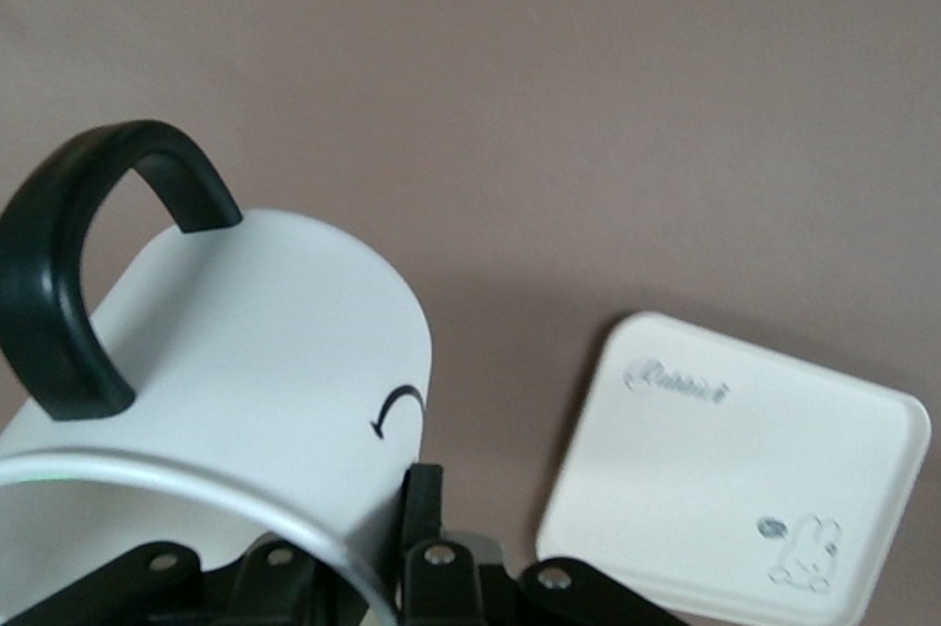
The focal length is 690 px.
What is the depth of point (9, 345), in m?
0.108
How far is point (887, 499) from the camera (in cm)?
58.2
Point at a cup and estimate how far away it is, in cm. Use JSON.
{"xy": [267, 340], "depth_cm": 13.9}
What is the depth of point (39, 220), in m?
0.106
